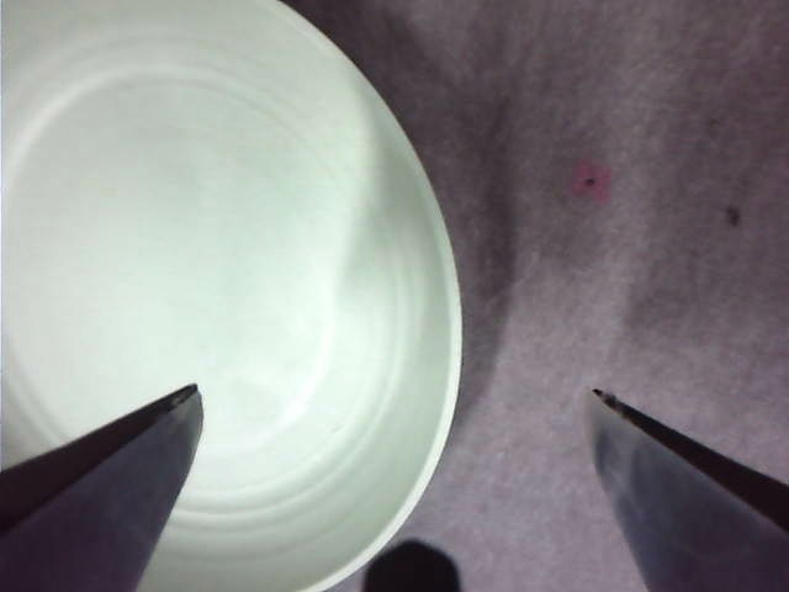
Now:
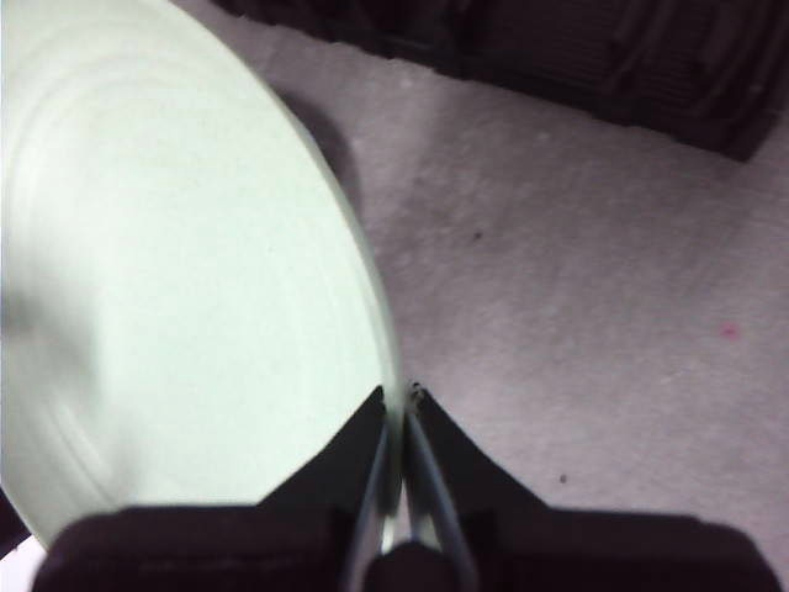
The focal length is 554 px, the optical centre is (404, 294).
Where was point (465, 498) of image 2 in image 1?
on the gripper
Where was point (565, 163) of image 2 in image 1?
out of view
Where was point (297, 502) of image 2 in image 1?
on the gripper
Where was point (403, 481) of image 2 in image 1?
on the gripper
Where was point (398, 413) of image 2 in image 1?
on the gripper
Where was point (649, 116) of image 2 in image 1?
out of view
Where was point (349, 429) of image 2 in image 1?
on the gripper
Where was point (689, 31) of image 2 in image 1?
out of view
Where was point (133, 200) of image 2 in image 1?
out of view
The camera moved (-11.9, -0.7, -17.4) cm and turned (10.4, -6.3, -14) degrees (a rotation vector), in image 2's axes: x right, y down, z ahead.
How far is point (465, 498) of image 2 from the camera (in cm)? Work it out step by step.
Same point in image 1: it moves with the camera, so can't triangulate
Depth ≈ 8.2 cm
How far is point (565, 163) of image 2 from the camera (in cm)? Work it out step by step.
Same point in image 1: out of view, so can't triangulate
Depth ≈ 36.2 cm
